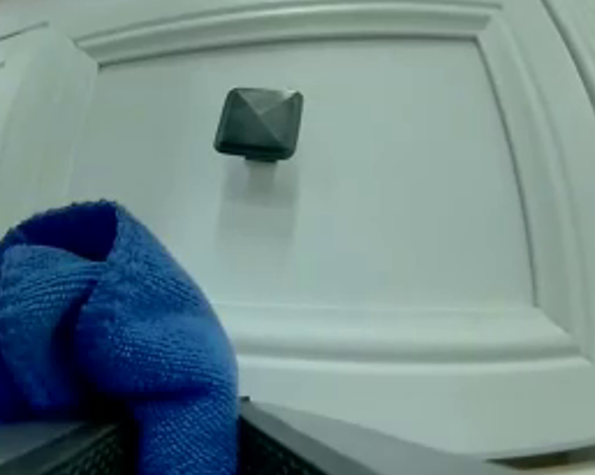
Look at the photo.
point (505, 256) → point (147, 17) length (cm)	20
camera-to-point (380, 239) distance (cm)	13
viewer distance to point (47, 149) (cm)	14
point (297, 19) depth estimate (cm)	16
